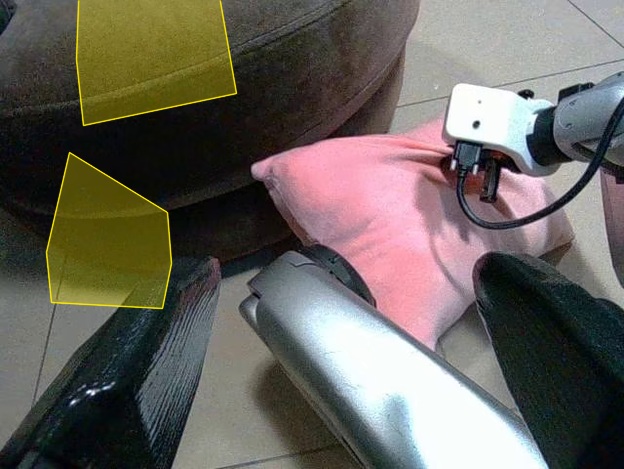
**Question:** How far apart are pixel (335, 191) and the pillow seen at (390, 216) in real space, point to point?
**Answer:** 6.5 centimetres

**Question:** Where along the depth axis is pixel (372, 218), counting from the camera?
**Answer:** 42.4 centimetres

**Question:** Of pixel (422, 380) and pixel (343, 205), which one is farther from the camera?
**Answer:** pixel (343, 205)

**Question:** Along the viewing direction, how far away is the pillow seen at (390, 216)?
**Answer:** 42.4 centimetres

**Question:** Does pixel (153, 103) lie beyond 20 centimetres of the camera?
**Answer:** yes

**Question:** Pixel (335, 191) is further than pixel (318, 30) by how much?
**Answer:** 6.8 centimetres

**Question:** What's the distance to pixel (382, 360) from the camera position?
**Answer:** 20.2 centimetres

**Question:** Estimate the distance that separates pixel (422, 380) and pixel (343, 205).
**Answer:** 25.8 centimetres

